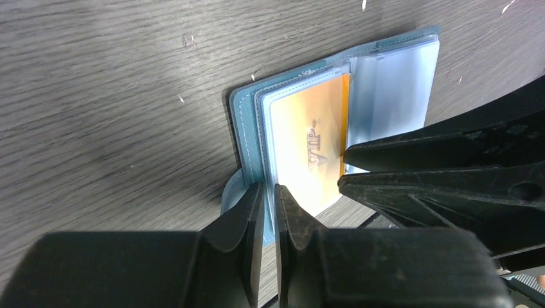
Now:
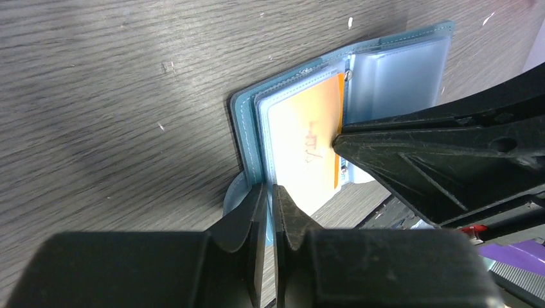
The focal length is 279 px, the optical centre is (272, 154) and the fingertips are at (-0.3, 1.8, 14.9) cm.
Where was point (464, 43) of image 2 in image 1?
[482, 32]
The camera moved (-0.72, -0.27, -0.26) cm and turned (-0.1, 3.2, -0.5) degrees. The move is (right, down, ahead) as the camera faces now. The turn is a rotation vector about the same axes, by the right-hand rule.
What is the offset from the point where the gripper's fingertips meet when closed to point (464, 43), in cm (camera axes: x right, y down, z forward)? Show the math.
Match in image 1: (482, 32)
Lens distortion: small
With the camera's turn undone = (482, 32) rotated by (0.1, -3.2, 0.5) degrees = (460, 38)
Disparity in y = 38 - 43 = -5 px, too small to triangulate
Depth by eye ≈ 27.0 cm
Right of the camera ≈ 18.9 cm
Down from the camera ≈ -10.9 cm
From the fingertips = (right, down, depth) - fingertips = (18.9, -10.9, 27.0) - (-0.3, 1.8, 14.9) = (19.2, -12.7, 12.1) cm
Between the fingers? no
